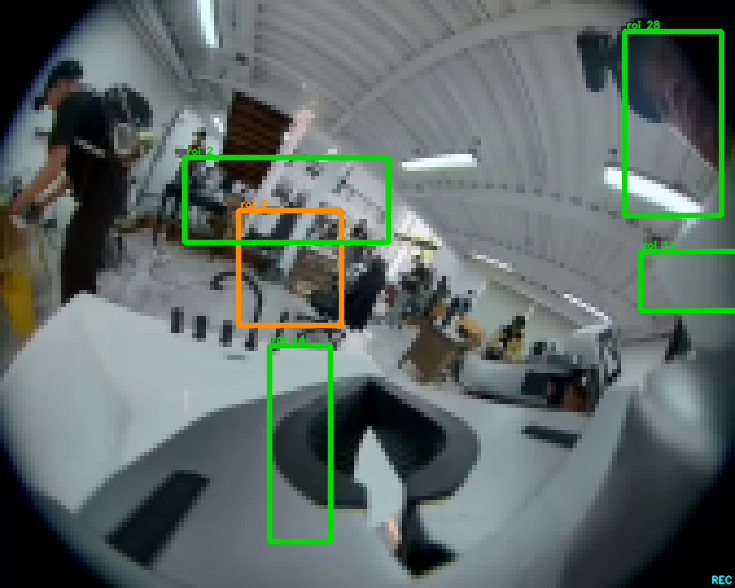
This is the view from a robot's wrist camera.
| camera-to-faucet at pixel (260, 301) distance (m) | 0.54 |
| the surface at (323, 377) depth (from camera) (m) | 0.69 |
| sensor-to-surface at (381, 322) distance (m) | 3.02 |
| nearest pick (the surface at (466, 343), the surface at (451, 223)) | surface at (466, 343) |
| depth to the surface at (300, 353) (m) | 0.70 |
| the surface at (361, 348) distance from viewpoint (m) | 1.95 |
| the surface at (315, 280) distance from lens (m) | 2.59 |
